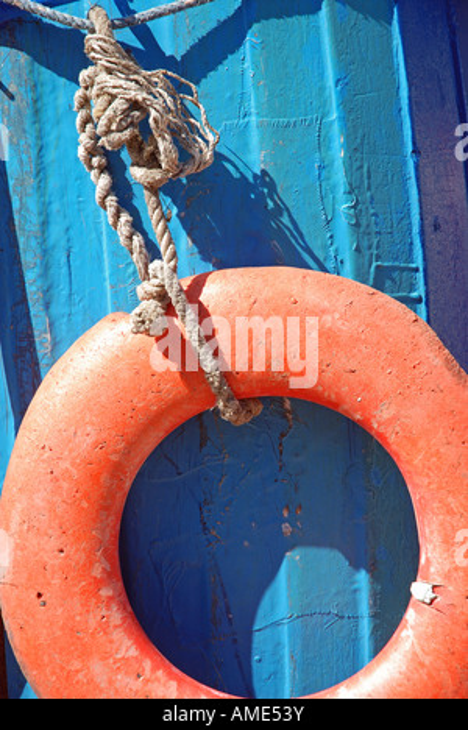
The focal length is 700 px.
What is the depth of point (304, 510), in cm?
117.6
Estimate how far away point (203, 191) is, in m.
1.16
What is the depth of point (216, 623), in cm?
117.1
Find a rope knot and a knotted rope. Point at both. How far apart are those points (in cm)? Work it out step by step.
Rope knot: pixel (148, 103), depth ≈ 101.0 cm
Knotted rope: pixel (153, 169), depth ≈ 105.4 cm
Offset across the image ≈ 8.2 cm
Depth offset = 105.4 - 101.0 = 4.4 cm
Distance = √(offset across the image² + depth offset²) = √(8.2² + 4.4²) = 9.3 cm
